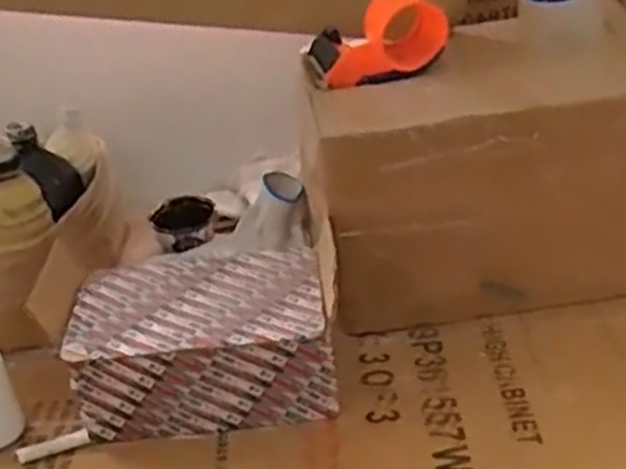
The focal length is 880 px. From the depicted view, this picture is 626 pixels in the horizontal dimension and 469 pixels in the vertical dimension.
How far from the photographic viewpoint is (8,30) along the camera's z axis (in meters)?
0.898

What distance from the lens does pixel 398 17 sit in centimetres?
90.7

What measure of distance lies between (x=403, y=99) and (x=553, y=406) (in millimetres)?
317

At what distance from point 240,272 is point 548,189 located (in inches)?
11.73

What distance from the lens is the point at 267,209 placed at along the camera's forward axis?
92.7 centimetres

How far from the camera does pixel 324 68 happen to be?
3.001 ft

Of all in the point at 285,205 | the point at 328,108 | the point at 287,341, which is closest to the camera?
the point at 287,341

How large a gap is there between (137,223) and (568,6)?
1.756 feet

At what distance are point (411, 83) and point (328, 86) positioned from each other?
83 millimetres

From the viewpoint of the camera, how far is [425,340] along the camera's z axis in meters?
0.871

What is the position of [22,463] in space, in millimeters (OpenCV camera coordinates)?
(-250, 197, 747)

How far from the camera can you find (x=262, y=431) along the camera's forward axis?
0.773m

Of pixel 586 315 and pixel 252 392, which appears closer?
pixel 252 392

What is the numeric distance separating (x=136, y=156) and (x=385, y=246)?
13.32 inches

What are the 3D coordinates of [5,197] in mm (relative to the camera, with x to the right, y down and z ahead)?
(-280, -33, 801)

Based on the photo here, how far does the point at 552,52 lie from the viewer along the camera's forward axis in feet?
3.043

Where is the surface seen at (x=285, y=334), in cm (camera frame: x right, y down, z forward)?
(-2.3, 8.2, 72.2)

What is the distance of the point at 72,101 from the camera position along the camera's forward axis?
940 millimetres

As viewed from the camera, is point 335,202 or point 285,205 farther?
point 285,205

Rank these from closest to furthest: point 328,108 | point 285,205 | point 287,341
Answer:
point 287,341
point 328,108
point 285,205

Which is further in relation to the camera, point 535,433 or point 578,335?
point 578,335

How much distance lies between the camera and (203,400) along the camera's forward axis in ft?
2.463

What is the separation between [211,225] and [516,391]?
414 mm
